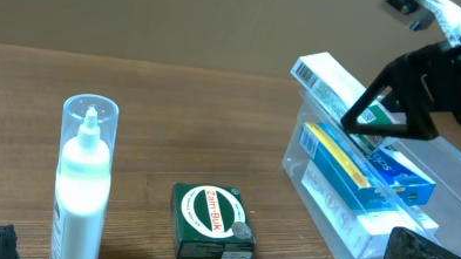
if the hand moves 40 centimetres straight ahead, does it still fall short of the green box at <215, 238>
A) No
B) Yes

A

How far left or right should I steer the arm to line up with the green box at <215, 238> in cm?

0.9 centimetres to the right

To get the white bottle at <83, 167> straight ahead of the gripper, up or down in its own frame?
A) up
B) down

B

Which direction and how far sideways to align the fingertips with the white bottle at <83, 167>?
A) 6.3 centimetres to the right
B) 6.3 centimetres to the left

B

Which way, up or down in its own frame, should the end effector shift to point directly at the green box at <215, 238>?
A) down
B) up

A

